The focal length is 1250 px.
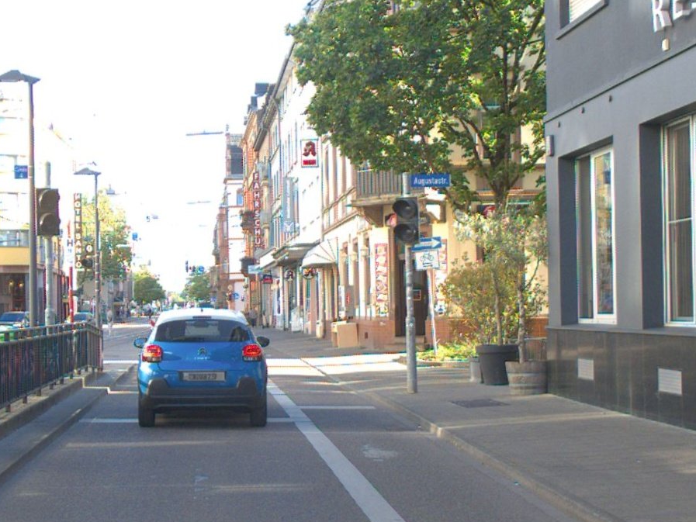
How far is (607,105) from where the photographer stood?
16712mm

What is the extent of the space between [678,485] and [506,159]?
88.5ft

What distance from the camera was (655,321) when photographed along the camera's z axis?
607 inches

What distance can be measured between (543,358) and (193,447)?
751 cm

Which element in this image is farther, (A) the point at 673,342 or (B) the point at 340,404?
(B) the point at 340,404

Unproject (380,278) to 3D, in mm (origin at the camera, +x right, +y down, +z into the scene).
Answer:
(944, 514, 37694)

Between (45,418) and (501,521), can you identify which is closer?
(501,521)

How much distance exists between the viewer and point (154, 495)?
10.1 meters

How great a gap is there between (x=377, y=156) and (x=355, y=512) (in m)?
24.8

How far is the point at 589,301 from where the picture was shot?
18.7 m

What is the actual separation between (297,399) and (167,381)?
4.91m

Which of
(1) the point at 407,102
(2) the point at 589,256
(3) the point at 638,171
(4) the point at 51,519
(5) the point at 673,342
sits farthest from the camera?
(1) the point at 407,102

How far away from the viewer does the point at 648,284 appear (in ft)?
50.5

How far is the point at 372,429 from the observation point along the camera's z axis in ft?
51.0

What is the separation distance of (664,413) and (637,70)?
3.90m

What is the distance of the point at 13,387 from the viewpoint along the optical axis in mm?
14750

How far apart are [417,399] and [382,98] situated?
11.4m

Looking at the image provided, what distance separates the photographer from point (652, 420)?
14549 millimetres

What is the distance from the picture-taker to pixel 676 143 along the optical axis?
50.7ft

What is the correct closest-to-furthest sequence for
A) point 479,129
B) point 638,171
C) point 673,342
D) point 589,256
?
point 673,342, point 638,171, point 589,256, point 479,129

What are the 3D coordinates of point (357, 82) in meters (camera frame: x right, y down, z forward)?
(0.19, -3.92, 29.29)

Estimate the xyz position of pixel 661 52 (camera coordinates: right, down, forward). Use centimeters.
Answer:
(359, -229, 1498)
